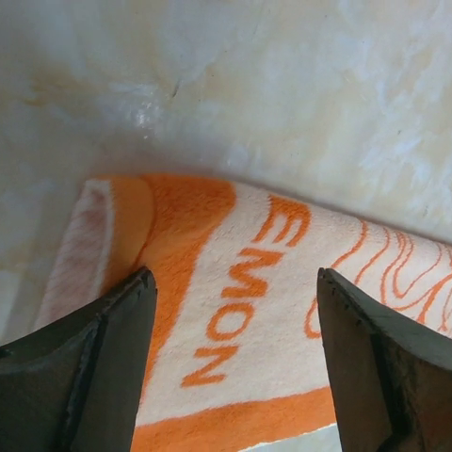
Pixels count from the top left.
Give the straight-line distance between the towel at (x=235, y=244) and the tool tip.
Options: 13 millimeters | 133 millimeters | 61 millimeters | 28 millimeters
28 millimeters
